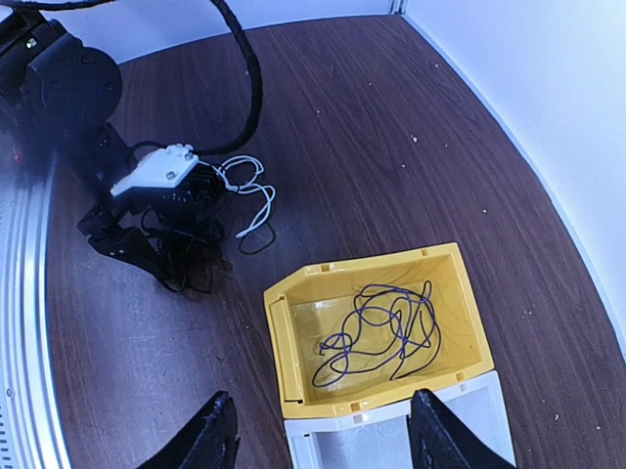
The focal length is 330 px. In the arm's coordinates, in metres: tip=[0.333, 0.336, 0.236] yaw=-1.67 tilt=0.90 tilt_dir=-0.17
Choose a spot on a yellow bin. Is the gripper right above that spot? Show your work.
Yellow bin: at (307, 305)
Spot straight below the gripper: (306, 400)
Offset right in the picture ~ 0.004 m
Offset up in the picture ~ 0.095 m
Picture right, in the arm's axes = (cos(yaw), sin(yaw)) = (cos(-1.67), sin(-1.67)) = (-0.099, -0.995)
Picture up, in the arm's axes = (-sin(yaw), cos(yaw)) = (0.995, -0.099)
Move = offset right * picture right + offset up * picture up = 0.004 * (-0.099, -0.995) + 0.095 * (0.995, -0.099) = (0.094, -0.013) m
Goal = tip + move = (0.333, 0.336) + (0.094, -0.013) = (0.427, 0.323) m
Length of the move = sqrt(0.094**2 + (-0.013)**2) = 0.095 m
Lined up (within 0.02 m)? 0.095 >= 0.02, so no
